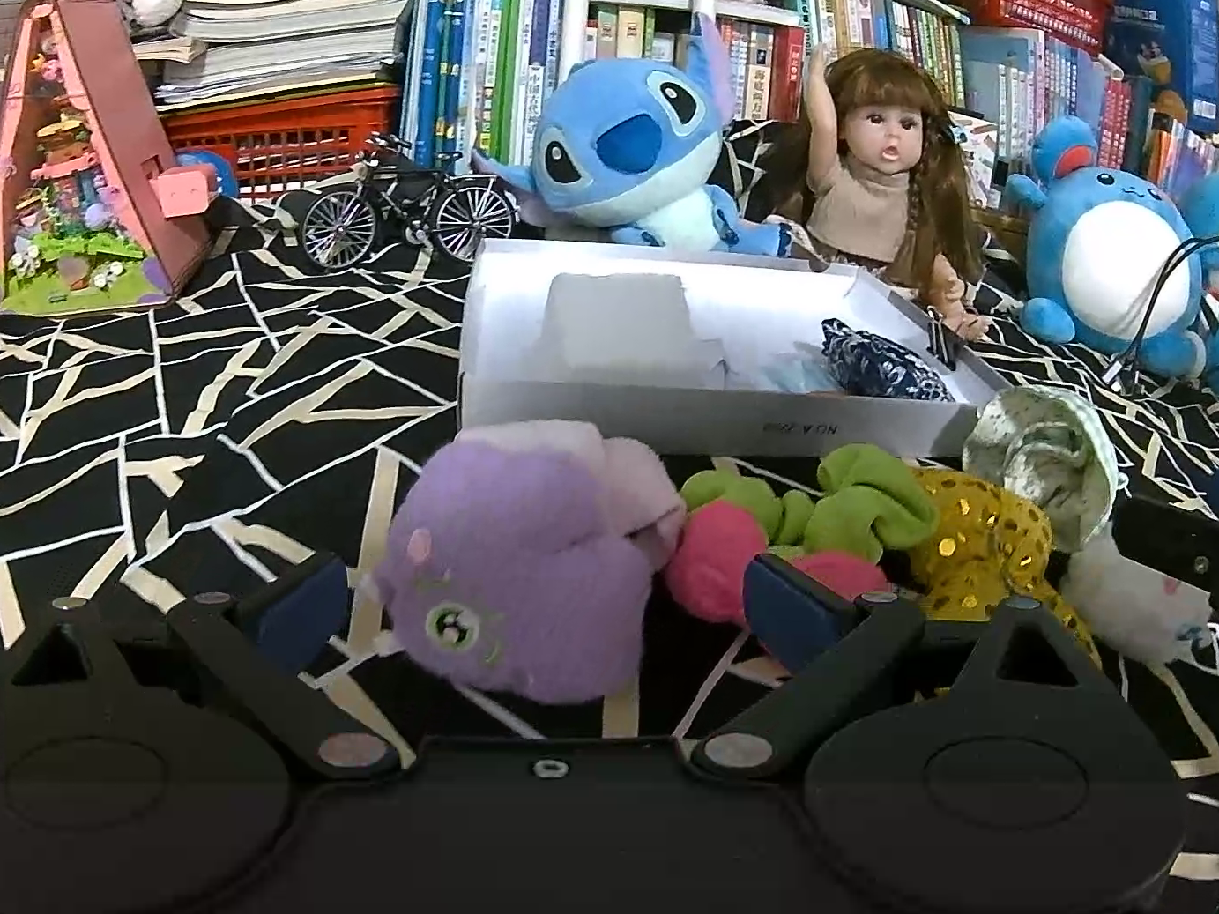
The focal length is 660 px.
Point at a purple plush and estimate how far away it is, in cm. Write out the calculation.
Location: (528, 560)
Edges: (395, 516), (649, 596)
Span in the image = √((649 - 395)² + (596 - 516)²) = 266 px
Actual span ≈ 7.4 cm
Depth = focal length × actual span / span in the image = 660 × 7.4 / 266 = 18.4 cm
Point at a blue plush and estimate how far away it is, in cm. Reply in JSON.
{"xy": [634, 154], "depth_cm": 43.6}
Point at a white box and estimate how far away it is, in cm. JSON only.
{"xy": [695, 414], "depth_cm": 27.9}
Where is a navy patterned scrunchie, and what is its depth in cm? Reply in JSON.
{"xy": [885, 366], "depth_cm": 30.3}
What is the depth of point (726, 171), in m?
0.562
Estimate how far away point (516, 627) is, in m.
0.167
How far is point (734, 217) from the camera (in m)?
0.485
